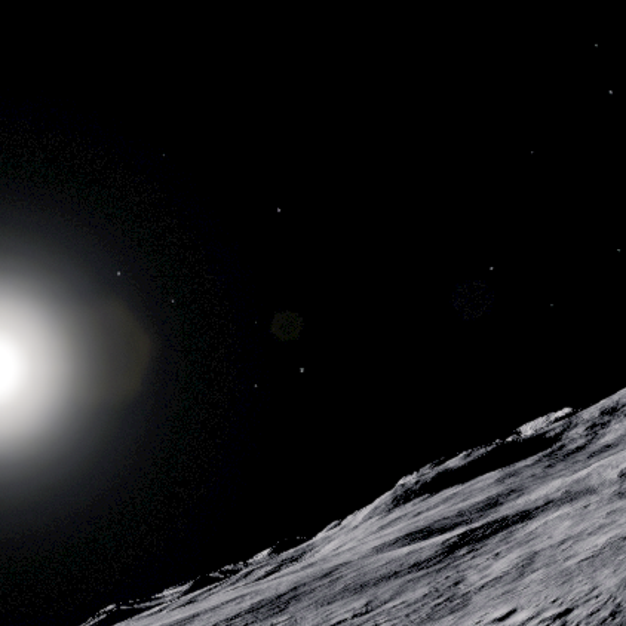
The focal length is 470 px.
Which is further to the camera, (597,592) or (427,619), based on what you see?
(427,619)

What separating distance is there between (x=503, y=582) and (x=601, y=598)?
837cm

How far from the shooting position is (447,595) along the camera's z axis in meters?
26.4

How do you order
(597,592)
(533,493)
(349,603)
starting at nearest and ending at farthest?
(597,592) < (349,603) < (533,493)

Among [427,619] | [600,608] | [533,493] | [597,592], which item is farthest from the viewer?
[533,493]

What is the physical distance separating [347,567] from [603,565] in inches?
1501

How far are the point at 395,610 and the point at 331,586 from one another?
18118mm

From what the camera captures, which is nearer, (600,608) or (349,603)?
(600,608)

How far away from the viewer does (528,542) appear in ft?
102

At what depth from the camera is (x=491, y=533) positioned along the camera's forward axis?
137 feet

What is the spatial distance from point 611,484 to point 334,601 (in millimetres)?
28138

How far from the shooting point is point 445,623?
21.6 meters

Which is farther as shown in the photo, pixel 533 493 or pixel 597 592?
pixel 533 493

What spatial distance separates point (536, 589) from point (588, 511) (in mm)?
16276

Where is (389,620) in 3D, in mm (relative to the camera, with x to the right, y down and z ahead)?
(4504, 17451, 26321)

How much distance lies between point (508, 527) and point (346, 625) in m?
20.2

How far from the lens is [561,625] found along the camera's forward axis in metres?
15.9

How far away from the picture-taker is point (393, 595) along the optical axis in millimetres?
32069

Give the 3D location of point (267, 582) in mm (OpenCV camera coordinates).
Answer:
(-6405, 42391, 75364)

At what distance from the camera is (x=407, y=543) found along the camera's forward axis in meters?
64.8

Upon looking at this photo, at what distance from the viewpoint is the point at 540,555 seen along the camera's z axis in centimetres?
2623

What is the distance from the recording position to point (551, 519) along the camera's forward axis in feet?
118

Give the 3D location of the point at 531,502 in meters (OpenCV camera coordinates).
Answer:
(24.79, 21.35, 50.44)
